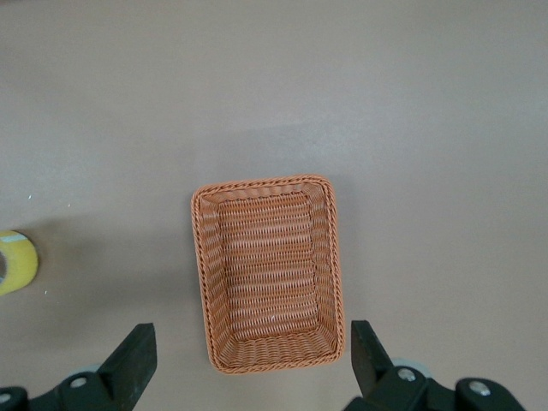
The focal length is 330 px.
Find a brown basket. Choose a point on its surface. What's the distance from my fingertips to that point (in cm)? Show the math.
Where the fingertips would meet: at (254, 327), depth: about 16.4 cm
Brown basket: at (265, 233), depth: about 61.7 cm
Ahead = object depth - fingertip depth = 61.7 - 16.4 = 45.3 cm
Right of the fingertips: about -0.8 cm
Down from the fingertips: about -1.1 cm
Total distance = sqrt(ahead^2 + right^2 + down^2) = sqrt(45.3^2 + (-0.8)^2 + (-1.1)^2) = 45.3 cm
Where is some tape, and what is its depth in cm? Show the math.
Location: (18, 252)
Opposite edges: (19, 233), (19, 288)
Span in the image = 288 - 233 = 55 px
Physical span: about 9.9 cm
Distance = focal length * physical span / span in the image = 330 * 9.9 / 55 = 59.4 cm
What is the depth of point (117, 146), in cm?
60.7
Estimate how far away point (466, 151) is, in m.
0.617
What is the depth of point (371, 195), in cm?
62.1
